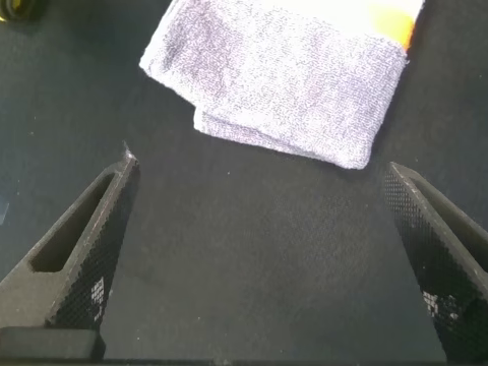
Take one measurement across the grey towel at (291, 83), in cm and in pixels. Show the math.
Actual size ≈ 16.7 cm
Opposite edges: (151, 40), (384, 112)
Size in pixels = √((384 − 151)² + (112 − 40)²) = 244 px
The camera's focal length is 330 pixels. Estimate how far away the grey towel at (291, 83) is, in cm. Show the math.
Depth = focal length × actual size ÷ size in pixels = 330 × 16.7 ÷ 244 = 22.6 cm
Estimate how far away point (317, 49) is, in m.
0.225
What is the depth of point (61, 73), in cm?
29.5
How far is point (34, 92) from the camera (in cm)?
30.0
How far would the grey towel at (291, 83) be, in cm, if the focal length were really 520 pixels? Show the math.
Depth = focal length × actual size ÷ size in pixels = 520 × 16.7 ÷ 244 = 35.6 cm
